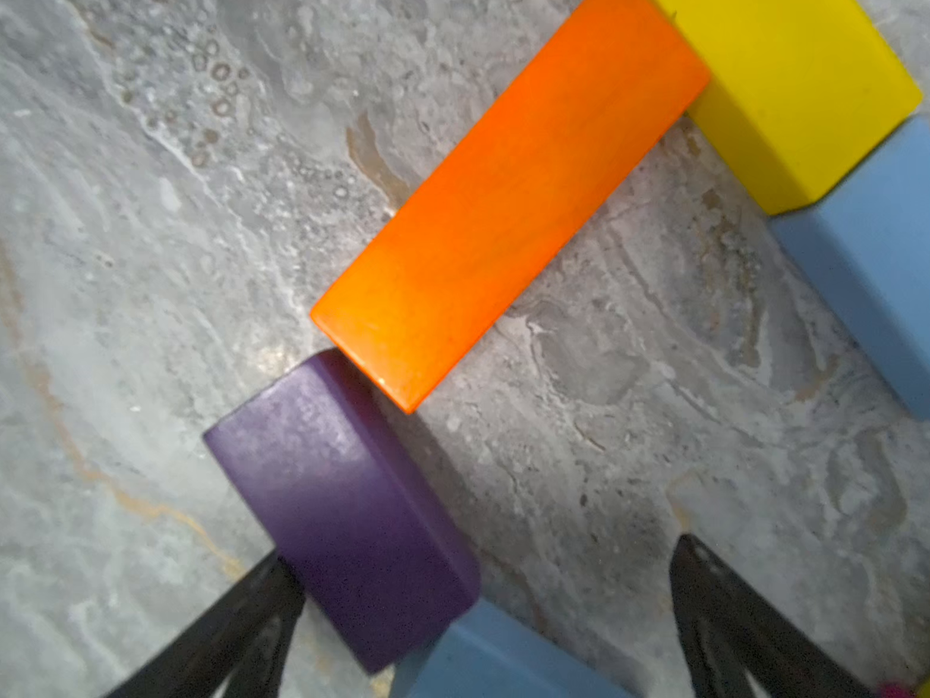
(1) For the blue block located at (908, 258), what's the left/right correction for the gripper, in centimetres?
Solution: 8.6 to the right
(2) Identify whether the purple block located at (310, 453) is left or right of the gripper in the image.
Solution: left
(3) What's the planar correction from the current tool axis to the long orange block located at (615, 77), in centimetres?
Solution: 2.4 to the right / 9.5 up
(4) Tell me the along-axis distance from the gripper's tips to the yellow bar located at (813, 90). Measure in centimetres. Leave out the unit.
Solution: 3.1
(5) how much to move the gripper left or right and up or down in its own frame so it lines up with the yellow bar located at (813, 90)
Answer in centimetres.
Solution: 6.4 to the right / 9.3 up
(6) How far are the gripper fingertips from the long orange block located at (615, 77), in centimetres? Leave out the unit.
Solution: 10.3
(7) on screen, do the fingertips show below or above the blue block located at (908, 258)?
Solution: below
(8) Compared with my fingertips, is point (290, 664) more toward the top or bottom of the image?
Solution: bottom
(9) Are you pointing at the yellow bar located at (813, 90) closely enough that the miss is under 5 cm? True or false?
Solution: false
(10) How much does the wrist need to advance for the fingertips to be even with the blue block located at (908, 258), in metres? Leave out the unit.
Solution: 0.019
